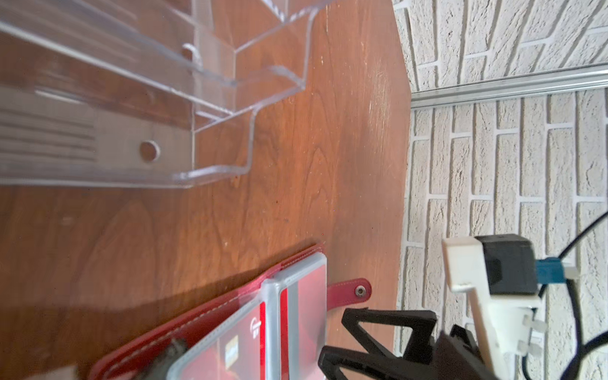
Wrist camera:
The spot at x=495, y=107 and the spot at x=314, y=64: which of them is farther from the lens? The spot at x=495, y=107.
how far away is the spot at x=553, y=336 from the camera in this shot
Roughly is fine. 472 mm.
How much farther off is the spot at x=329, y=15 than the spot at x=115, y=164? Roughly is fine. 136 mm.
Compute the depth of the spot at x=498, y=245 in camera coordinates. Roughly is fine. 143 mm.
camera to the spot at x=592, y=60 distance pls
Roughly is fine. 505 mm.
